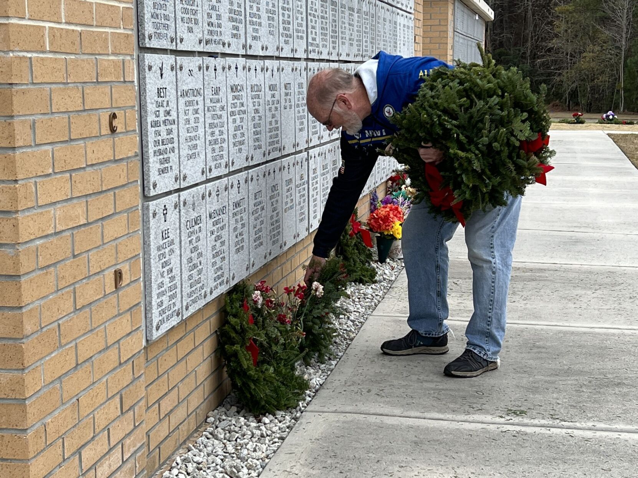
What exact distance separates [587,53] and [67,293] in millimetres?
50595

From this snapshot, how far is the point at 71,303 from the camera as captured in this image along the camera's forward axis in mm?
2451

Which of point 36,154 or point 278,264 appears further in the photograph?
point 278,264

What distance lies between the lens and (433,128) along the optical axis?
12.7 feet

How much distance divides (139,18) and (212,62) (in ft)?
2.24

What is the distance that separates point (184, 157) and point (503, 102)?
1527mm

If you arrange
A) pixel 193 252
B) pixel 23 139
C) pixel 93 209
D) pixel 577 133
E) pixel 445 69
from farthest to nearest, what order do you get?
pixel 577 133, pixel 445 69, pixel 193 252, pixel 93 209, pixel 23 139

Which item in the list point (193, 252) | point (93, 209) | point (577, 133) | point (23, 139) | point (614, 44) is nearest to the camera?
point (23, 139)

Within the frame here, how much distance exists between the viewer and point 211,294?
12.1ft

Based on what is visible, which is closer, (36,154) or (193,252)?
(36,154)

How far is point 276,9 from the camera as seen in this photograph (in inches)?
176

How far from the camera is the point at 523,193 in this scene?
13.6 feet

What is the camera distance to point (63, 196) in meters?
2.38

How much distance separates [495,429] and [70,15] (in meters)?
2.43

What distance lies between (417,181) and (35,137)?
2.31 m

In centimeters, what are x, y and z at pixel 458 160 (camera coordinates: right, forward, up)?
(64, 388, 36)

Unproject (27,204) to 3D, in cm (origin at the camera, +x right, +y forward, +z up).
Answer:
(-76, 220, 9)

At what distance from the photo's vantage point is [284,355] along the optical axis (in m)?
4.02

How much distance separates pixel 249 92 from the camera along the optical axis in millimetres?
4094

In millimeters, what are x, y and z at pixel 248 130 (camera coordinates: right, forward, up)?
(-343, 4094, 528)

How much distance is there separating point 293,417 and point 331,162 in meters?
2.59

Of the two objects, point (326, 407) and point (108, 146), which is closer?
point (108, 146)

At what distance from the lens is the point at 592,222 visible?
357 inches
